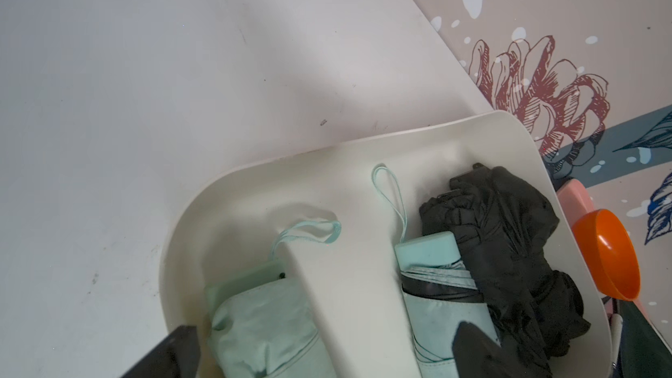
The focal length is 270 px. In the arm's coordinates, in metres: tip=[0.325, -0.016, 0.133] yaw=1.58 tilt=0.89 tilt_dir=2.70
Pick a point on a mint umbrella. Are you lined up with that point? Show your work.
Mint umbrella: pixel (270, 348)
Where the gripper would land if lowered straight down: (267, 312)
Error right in the picture ≈ 0.002 m
Error up in the picture ≈ -0.016 m
Picture right, in the arm's axes = (cos(yaw), sin(yaw)) = (cos(1.58), sin(1.58)) = (-0.009, 1.000)
Picture up, in the arm's axes = (-sin(yaw), cos(yaw)) = (-1.000, -0.009)
Move = error right × picture right + error up × picture up = 0.002 × (-0.009, 1.000) + (-0.016) × (-1.000, -0.009) = (0.016, 0.002) m
New position = tip + move = (0.325, -0.016) + (0.016, 0.002) = (0.341, -0.014) m
Distance to move = √(0.016² + 0.002²) = 0.016 m
Lined up (within 0.02 m)? 0.016 < 0.02, so yes
